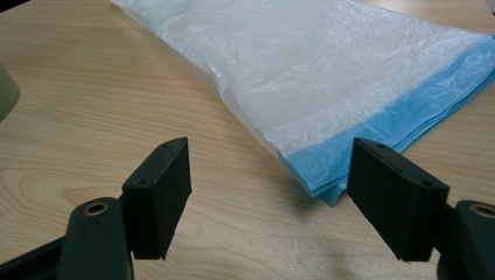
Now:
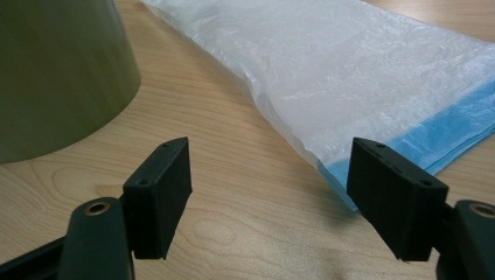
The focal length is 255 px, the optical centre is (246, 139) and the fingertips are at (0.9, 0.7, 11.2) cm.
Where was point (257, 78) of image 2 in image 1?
[223, 73]
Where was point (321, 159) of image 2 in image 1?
[281, 148]
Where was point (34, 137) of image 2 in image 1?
out of view
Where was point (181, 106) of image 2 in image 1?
[152, 106]
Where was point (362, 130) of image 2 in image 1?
[326, 118]
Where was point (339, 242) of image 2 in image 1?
[301, 228]
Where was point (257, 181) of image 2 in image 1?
[223, 174]
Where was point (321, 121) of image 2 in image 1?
[286, 112]
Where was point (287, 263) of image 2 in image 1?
[251, 252]
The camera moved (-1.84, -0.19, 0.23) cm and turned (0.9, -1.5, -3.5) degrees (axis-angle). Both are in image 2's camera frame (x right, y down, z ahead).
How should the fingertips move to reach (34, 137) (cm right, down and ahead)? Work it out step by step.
Same point in image 1: out of view, so can't triangulate
Estimated depth ~ 18.2 cm
Right of the camera ~ -15.3 cm
Down from the camera ~ -0.2 cm
From the fingertips = (right, down, depth) - fingertips = (-15.3, -0.2, 18.2) - (0.9, 0.7, 11.2) = (-16.2, -0.9, 7.0) cm
Between the fingers? no
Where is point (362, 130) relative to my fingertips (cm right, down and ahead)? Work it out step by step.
Same point in image 1: (326, 118)
Lens distortion: small
Without the rotation = (326, 118) rotated by (-0.9, 1.5, 3.5) degrees = (334, 127)
Shift in x = 334 - 362 = -28 px
Pixels from centre = 334 - 246 = 88 px
Depth = (focal length * move right - pixels from centre * move ahead) / shift = (255 * (-1.84) - 88 * 0.23) / (-28) = (-469.2 - 20.24) / (-28) = -489.44 / (-28) = 17.5 cm
Right of the camera = (x - centre x) * depth / focal length = (362 - 246) * 17.5 / 255 = 8.0 cm
Down from the camera = (y - centre y) * depth / focal length = (130 - 139) * 17.5 / 255 = -0.6 cm
From the fingertips = (right, down, depth) - fingertips = (8.0, -0.6, 17.5) - (0.9, 0.7, 11.2) = (7.1, -1.3, 6.3) cm
Between the fingers? no
